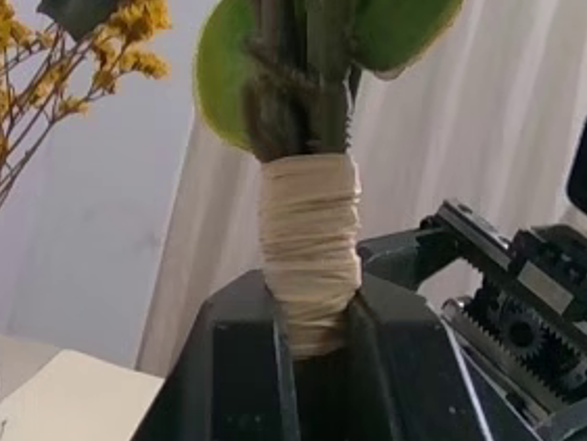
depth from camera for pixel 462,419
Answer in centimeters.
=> Somewhere near 6.9 cm.
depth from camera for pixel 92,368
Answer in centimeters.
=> Somewhere near 72.6 cm.
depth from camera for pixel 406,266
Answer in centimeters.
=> Somewhere near 26.9 cm.
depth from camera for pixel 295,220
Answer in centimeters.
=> Somewhere near 9.0 cm.
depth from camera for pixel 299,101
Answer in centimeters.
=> Somewhere near 9.2 cm.
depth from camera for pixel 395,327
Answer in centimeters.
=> Somewhere near 8.1 cm.
